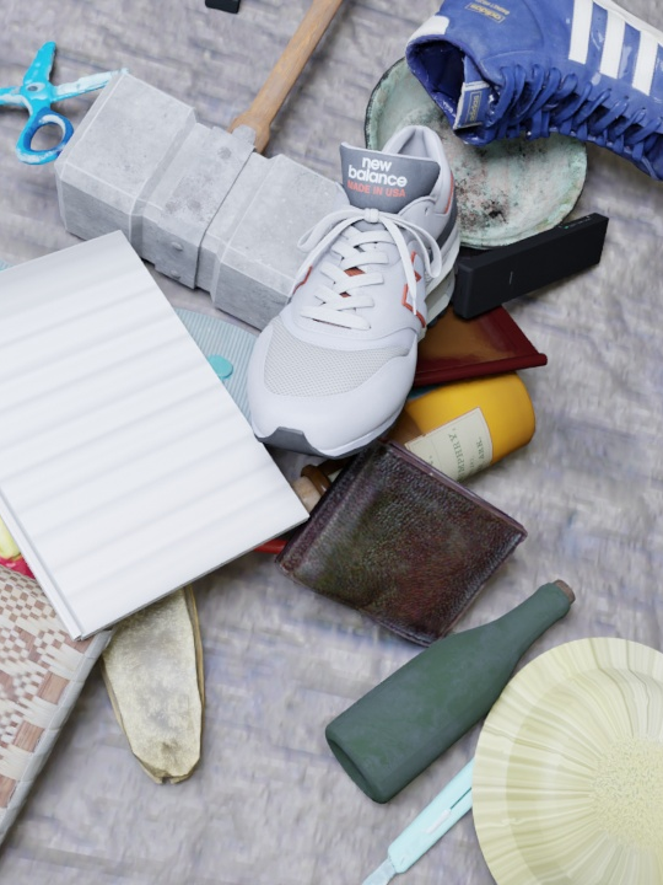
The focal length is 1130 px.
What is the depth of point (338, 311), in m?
0.583
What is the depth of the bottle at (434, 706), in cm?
67.2
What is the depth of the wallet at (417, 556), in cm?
66.1
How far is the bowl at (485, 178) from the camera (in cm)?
78.1
